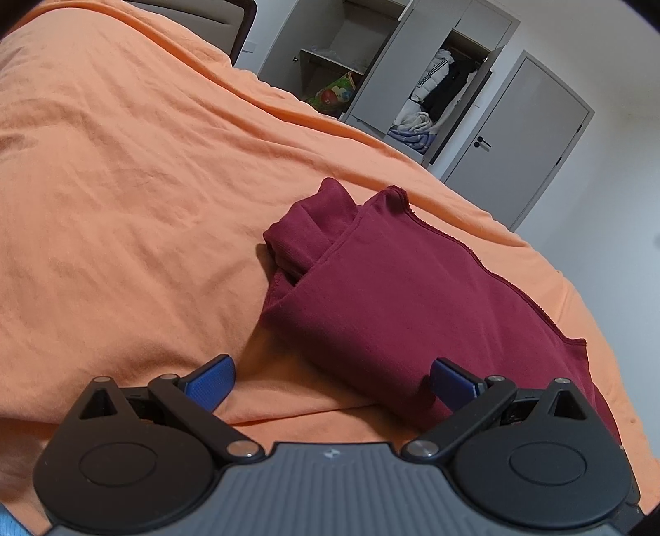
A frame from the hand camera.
ok so pixel (377, 265) and pixel (377, 333), which one is further away from the camera in this shot
A) pixel (377, 265)
B) pixel (377, 333)
Answer: A
how far away is pixel (349, 354) from the camera in this shot
A) 0.149 m
B) 0.071 m
Answer: A
Where along the depth axis is pixel (246, 262), counting from the camera?
A) 0.775 m
B) 0.366 m
C) 0.173 m
Answer: C
